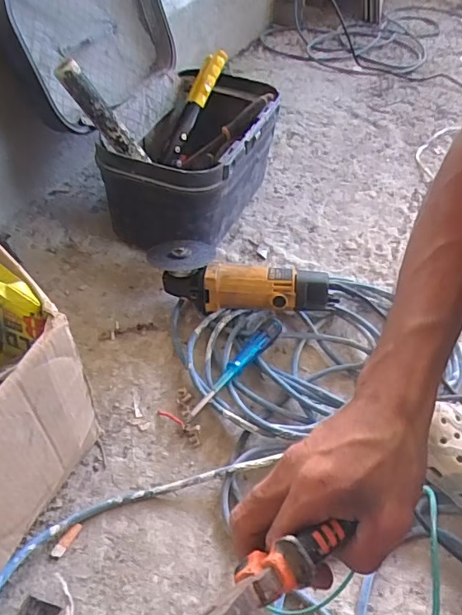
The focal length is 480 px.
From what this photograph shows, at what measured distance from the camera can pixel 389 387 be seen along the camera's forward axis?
0.985 ft

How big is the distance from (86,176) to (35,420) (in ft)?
2.02

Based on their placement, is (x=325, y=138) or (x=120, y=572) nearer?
(x=120, y=572)

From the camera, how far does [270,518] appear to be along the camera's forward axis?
0.28 meters

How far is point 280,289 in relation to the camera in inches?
25.58

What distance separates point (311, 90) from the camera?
1.18 m

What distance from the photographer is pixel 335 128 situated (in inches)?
42.68

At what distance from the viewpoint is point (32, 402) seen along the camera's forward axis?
39.5 centimetres

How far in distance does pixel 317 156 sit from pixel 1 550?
88.4 cm

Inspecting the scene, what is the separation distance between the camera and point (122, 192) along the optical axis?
27.45 inches

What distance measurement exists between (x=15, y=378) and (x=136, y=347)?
292 millimetres

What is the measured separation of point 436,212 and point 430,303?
6.5cm

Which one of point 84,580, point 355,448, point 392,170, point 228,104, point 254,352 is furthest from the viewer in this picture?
point 392,170

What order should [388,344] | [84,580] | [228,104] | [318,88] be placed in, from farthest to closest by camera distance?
1. [318,88]
2. [228,104]
3. [84,580]
4. [388,344]

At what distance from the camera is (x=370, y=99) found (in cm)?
119.3

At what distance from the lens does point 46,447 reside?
0.44 m

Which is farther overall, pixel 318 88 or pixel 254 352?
pixel 318 88

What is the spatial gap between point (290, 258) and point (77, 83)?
0.41m

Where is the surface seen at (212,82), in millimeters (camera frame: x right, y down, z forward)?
(-32, -389, 826)

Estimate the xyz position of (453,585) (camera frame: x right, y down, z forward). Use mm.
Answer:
(225, 281, 482)

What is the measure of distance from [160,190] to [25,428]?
1.270 feet

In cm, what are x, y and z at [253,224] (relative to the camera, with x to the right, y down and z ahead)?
(4.1, -14.9, 85.8)

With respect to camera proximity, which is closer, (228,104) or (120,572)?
(120,572)
